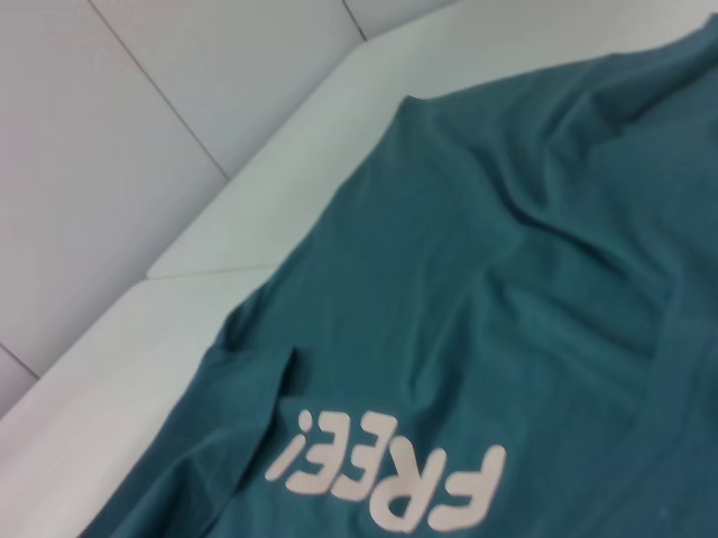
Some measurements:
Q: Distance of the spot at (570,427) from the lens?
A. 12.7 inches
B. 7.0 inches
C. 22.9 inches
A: A. 12.7 inches
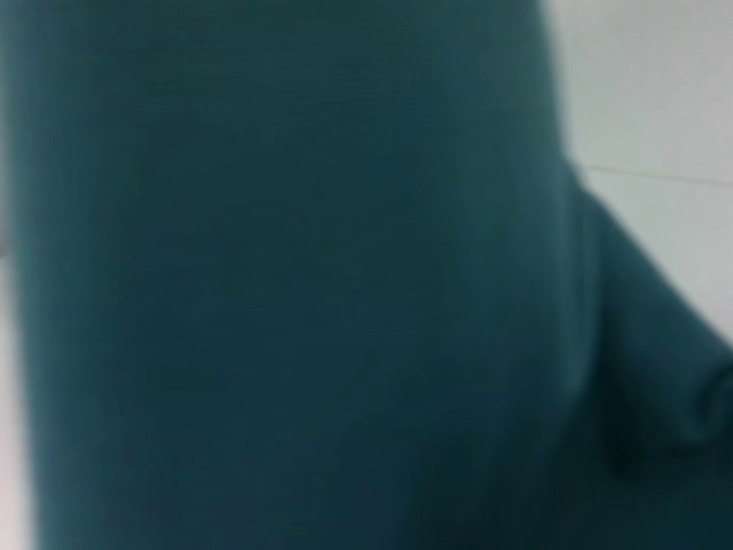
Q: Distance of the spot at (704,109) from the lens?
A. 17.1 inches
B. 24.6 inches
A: A. 17.1 inches
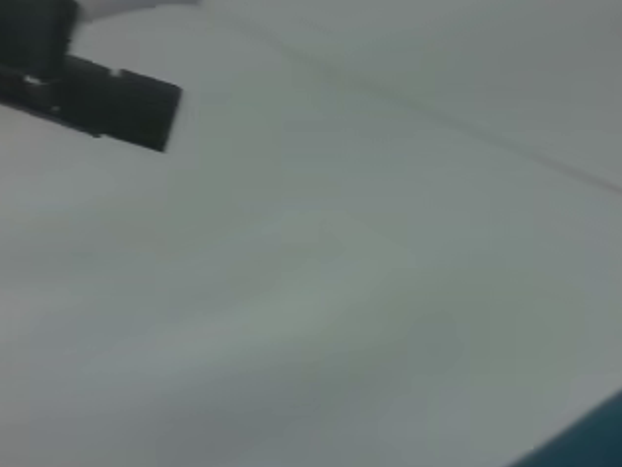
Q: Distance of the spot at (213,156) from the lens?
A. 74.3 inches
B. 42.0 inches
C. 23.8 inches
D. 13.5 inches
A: C. 23.8 inches
